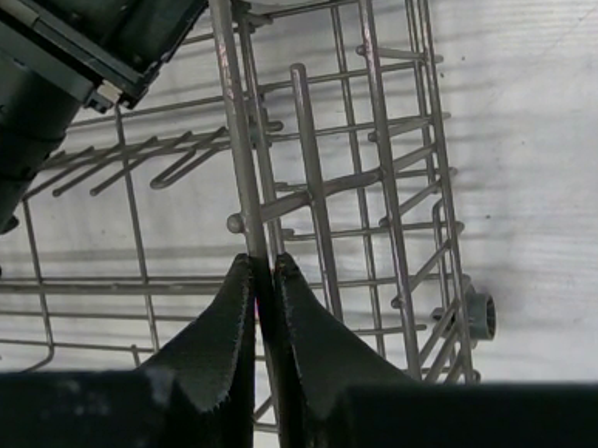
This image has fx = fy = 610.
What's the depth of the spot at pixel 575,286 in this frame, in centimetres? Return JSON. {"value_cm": 34.7}
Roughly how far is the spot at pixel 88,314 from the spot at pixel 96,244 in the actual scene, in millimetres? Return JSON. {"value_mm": 65}
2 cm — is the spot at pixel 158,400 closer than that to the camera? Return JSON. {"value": false}
